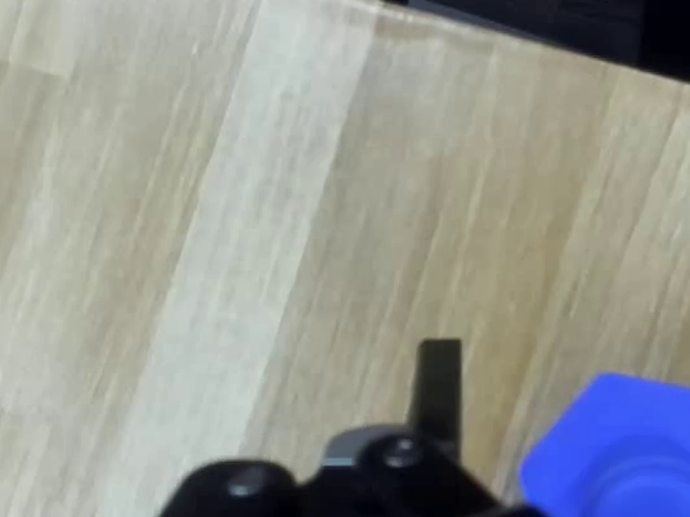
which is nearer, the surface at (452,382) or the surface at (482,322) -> surface at (452,382)
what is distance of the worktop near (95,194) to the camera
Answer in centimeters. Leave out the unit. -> 23.1
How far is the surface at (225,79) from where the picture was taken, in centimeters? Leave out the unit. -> 22.5
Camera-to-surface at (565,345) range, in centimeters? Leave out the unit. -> 19.7
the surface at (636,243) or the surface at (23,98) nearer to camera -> surface at (636,243)
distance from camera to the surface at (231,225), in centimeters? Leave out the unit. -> 22.1
